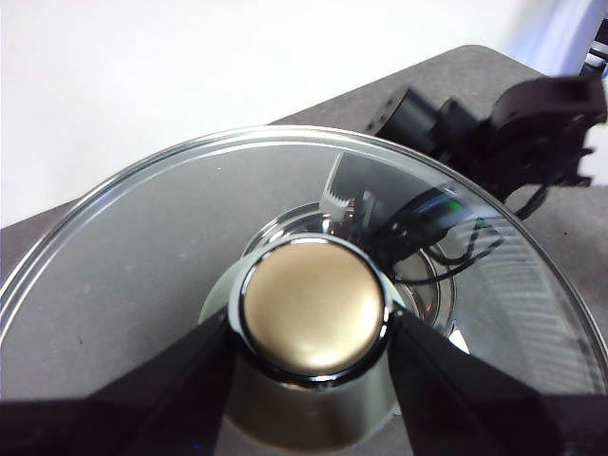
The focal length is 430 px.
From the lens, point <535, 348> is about 211 mm away.
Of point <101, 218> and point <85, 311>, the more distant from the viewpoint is point <85, 311>.
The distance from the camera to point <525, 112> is 305 mm.
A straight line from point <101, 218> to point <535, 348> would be 214 mm long.
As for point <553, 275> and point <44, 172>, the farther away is point <44, 172>.
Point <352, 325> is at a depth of 105 mm.
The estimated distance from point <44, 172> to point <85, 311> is 282 mm.
